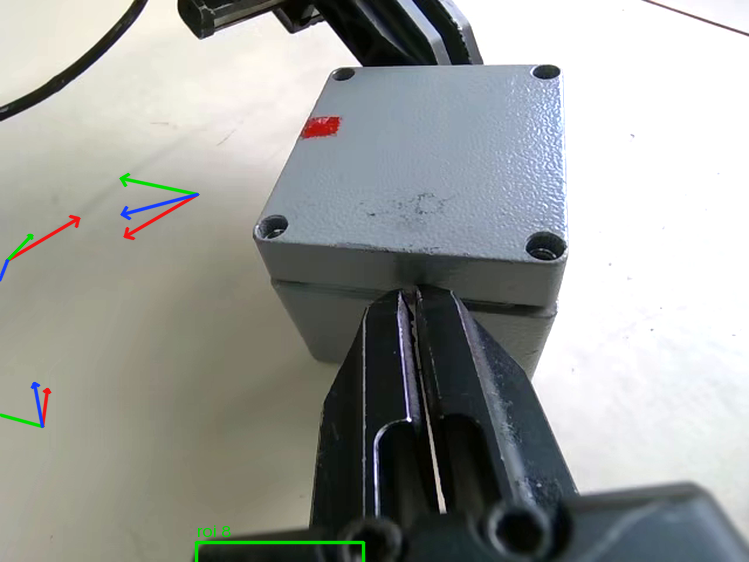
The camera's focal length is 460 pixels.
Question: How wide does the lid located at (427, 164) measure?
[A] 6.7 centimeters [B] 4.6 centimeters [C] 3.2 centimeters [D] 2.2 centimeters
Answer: [A] 6.7 centimeters

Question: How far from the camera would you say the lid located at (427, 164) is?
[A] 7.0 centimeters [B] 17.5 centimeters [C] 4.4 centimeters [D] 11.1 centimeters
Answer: [D] 11.1 centimeters

